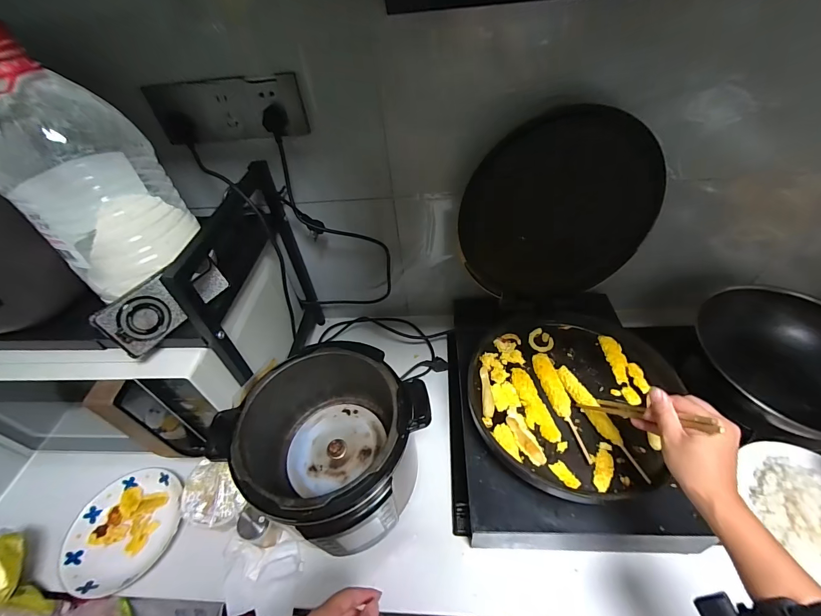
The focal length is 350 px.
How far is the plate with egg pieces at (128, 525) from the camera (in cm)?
62.4
